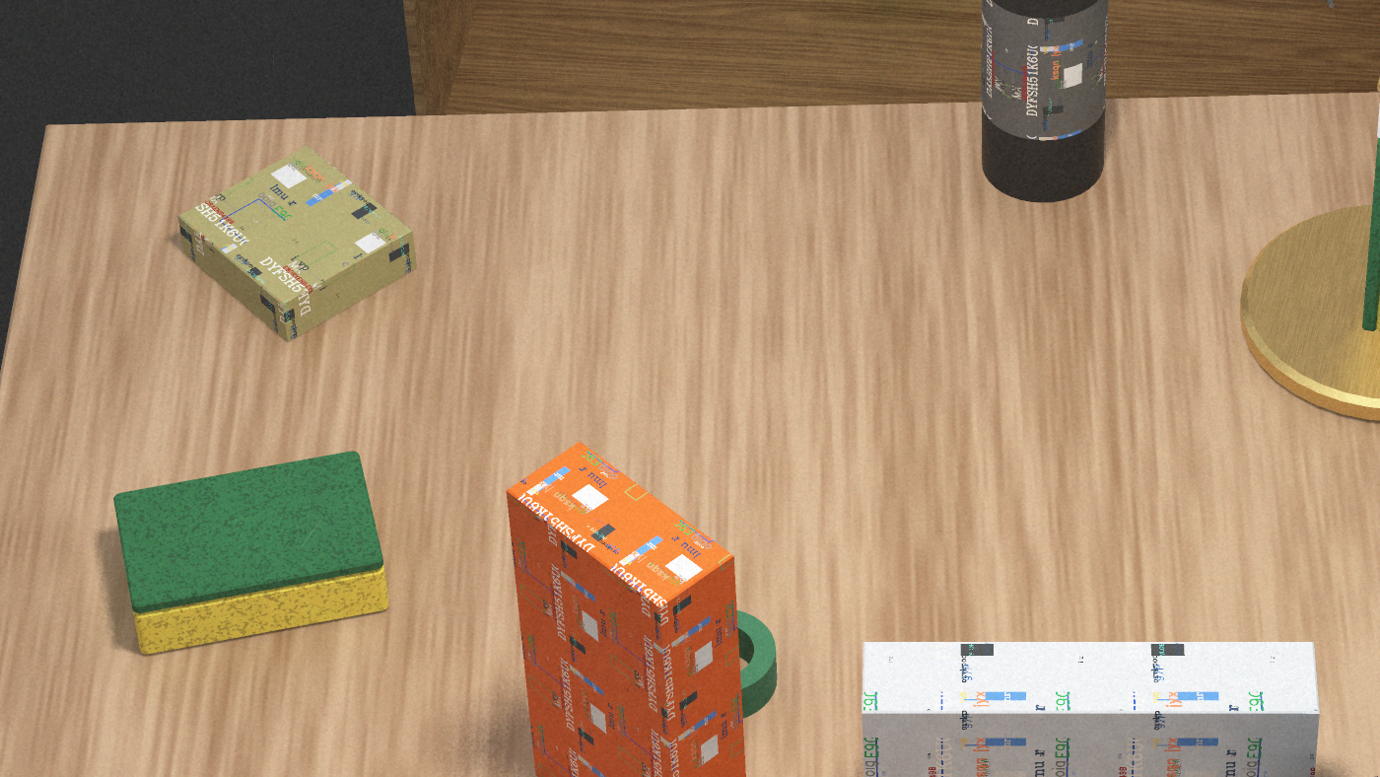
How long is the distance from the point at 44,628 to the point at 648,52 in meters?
1.308

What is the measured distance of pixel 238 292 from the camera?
2.124 meters

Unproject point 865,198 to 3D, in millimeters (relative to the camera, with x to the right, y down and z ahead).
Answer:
(86, -93, 2162)

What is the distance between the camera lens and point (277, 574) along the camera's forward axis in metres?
1.948

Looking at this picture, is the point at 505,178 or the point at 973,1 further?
the point at 973,1

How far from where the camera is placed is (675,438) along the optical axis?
2046 millimetres

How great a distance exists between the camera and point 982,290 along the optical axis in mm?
2110

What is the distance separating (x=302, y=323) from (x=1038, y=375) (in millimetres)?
351

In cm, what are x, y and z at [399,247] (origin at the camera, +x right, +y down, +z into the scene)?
(-13.9, -6.8, 212.2)

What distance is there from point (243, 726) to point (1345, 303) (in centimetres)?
55.5

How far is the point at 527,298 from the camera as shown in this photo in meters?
2.120

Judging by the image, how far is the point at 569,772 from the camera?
73.69 inches

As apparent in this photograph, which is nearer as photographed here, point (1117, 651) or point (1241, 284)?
point (1117, 651)

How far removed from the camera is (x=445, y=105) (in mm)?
3169

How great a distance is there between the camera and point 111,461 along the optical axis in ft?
6.732

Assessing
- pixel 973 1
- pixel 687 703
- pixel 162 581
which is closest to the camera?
pixel 687 703

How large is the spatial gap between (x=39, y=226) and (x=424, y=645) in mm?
354
